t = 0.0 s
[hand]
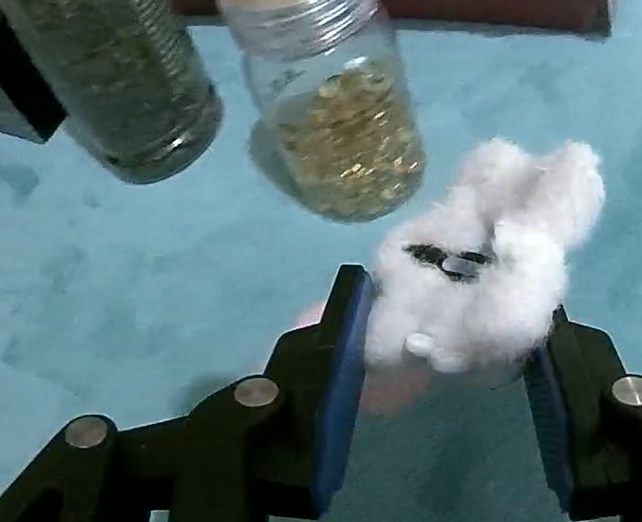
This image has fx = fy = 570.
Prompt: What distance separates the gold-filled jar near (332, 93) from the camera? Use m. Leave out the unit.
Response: 0.141

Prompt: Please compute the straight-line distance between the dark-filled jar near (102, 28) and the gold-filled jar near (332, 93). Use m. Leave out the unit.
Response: 0.086

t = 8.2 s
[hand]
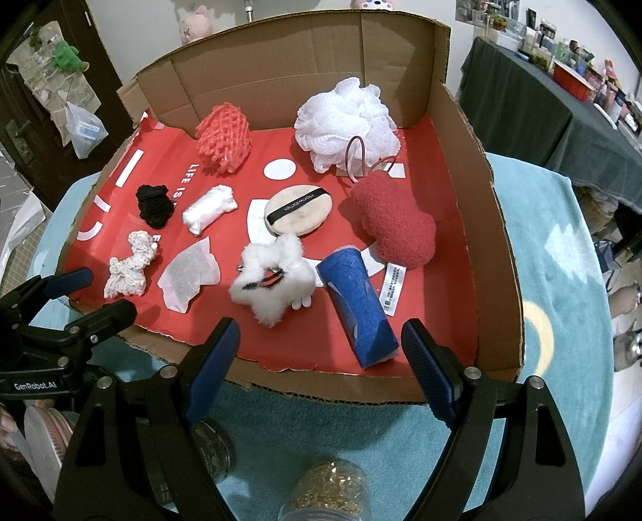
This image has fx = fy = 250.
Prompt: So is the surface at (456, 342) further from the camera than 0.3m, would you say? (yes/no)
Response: no

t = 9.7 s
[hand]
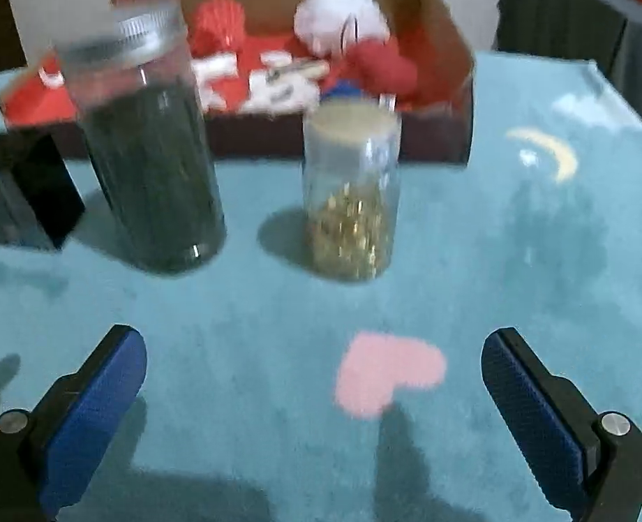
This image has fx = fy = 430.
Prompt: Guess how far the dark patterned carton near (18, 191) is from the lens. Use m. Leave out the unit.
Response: 0.188

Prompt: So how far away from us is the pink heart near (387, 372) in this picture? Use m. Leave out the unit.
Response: 0.175

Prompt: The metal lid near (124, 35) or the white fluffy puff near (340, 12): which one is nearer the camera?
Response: metal lid

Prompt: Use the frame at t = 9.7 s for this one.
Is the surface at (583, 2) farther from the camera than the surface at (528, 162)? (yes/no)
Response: yes

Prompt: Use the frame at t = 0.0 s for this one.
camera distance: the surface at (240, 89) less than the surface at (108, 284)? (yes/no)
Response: no

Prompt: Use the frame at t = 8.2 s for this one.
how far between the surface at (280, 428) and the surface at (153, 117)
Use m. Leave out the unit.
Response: 0.378

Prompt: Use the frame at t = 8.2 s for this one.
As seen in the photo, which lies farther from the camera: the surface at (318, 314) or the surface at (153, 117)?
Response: surface at (153, 117)

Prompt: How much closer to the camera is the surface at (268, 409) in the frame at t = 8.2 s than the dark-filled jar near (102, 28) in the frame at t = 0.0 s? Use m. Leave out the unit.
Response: 0.032

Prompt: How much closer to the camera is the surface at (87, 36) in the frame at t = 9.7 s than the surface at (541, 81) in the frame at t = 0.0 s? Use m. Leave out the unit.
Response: 0.062

